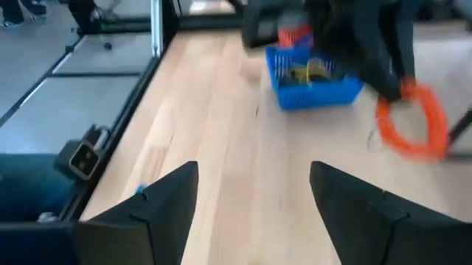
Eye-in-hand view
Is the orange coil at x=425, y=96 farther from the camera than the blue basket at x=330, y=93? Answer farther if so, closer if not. Closer
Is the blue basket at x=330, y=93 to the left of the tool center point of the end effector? No
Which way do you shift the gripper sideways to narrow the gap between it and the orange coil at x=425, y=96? Right
